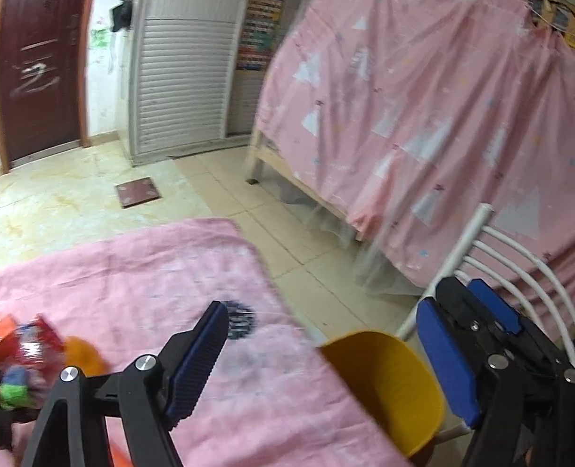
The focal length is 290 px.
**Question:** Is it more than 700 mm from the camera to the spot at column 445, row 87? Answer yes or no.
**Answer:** Yes.

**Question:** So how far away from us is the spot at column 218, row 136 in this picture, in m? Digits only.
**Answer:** 2.210

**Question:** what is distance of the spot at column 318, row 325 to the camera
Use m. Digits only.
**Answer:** 1.187

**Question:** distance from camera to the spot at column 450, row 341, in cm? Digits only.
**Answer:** 7.9

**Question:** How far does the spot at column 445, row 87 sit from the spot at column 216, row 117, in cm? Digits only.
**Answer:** 167.3

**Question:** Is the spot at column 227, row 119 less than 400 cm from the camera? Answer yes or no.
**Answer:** Yes.

